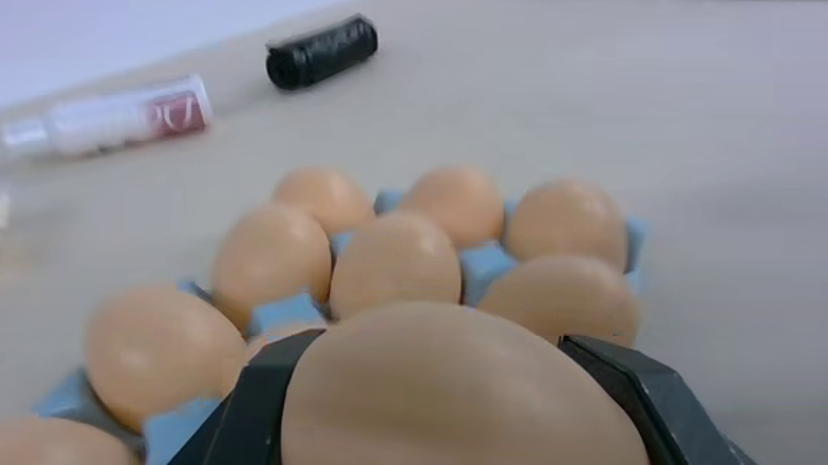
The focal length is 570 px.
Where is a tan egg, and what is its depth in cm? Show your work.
Pixel: (158, 345)
Endpoints: (91, 380), (224, 319)
Size in the image = √((224 − 91)² + (380 − 319)²) = 146 px
Physical size ≈ 3.8 cm
Distance = focal length × physical size / size in the image = 570 × 3.8 / 146 = 14.8 cm
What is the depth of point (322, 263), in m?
0.191
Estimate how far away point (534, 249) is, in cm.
20.2
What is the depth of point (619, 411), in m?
0.070
